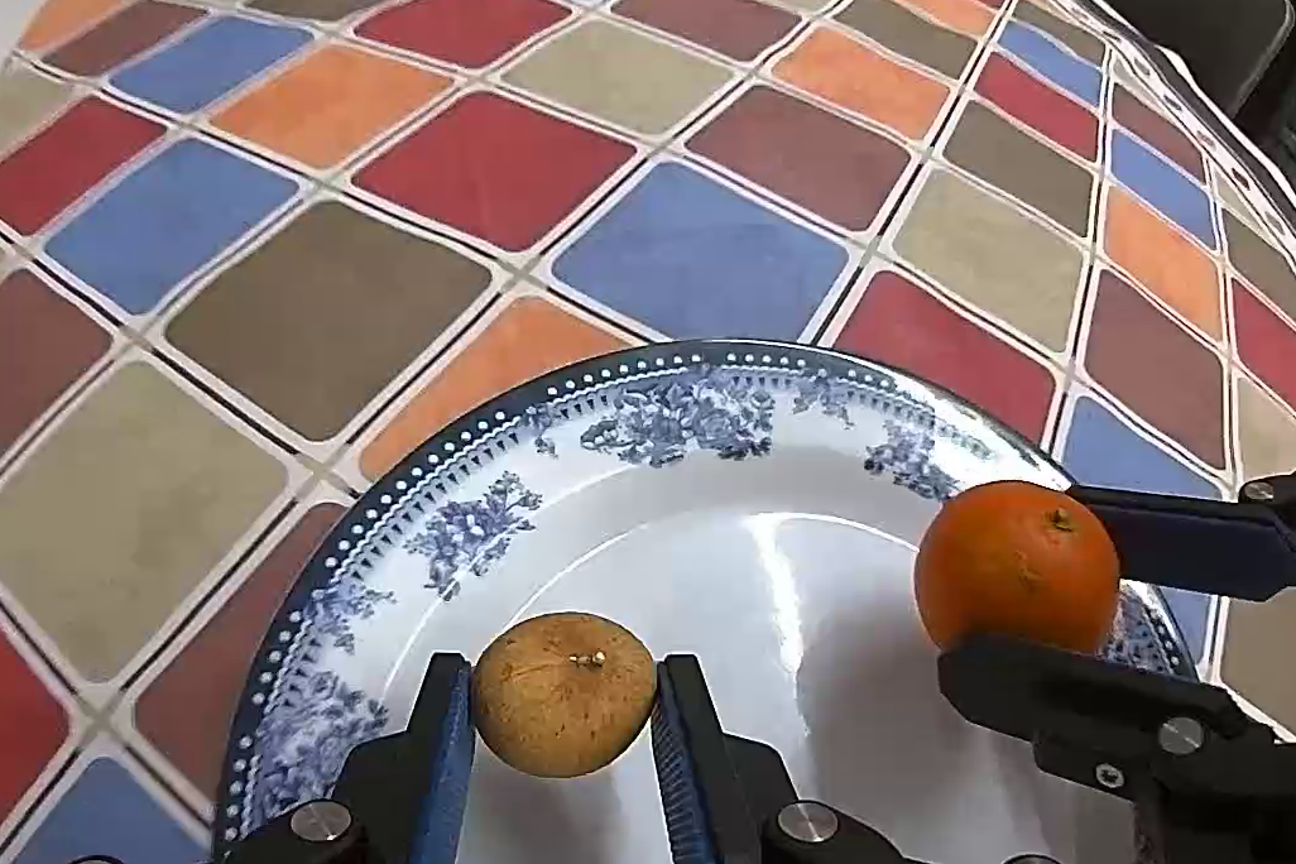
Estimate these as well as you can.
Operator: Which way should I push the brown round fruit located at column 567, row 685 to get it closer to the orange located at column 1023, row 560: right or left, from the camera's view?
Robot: right
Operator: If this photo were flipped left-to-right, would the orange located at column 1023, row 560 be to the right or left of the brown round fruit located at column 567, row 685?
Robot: left
